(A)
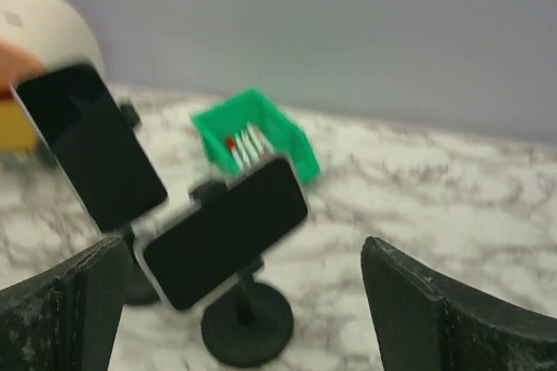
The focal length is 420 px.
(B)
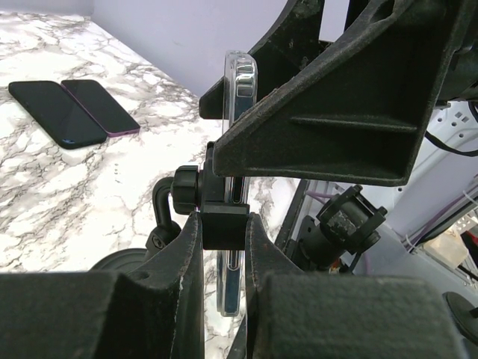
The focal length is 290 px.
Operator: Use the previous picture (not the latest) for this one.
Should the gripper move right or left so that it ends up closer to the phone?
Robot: left
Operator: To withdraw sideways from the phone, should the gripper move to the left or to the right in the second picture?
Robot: right
